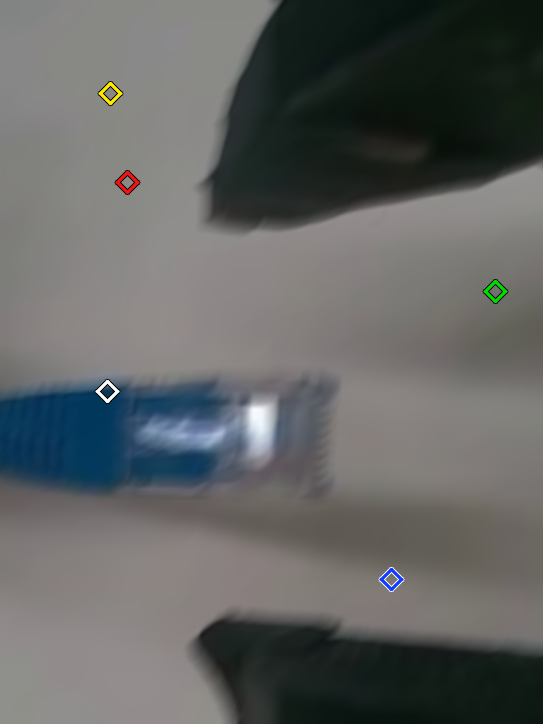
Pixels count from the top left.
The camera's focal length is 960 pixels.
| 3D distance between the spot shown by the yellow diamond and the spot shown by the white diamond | 10.0cm |
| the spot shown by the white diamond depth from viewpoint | 11.1cm |
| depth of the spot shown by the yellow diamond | 19.3cm |
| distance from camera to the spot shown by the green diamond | 15.4cm |
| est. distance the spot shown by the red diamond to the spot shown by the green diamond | 7.4cm |
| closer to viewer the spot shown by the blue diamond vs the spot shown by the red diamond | the spot shown by the blue diamond |
